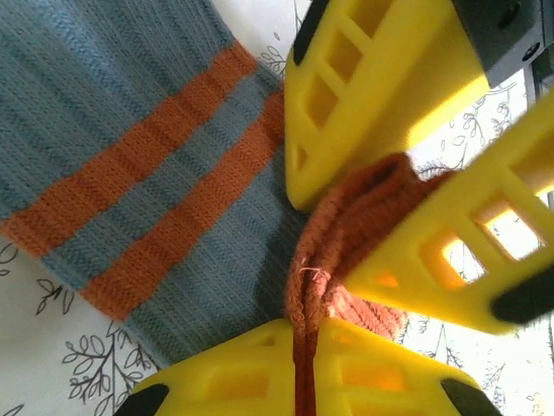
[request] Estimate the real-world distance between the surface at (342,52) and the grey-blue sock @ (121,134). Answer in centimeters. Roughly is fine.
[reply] Somewhere around 5 centimetres.
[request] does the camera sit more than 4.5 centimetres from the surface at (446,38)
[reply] Yes.
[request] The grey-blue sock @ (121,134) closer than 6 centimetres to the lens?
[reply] No.
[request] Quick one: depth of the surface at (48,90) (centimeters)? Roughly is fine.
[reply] That's 9 centimetres.
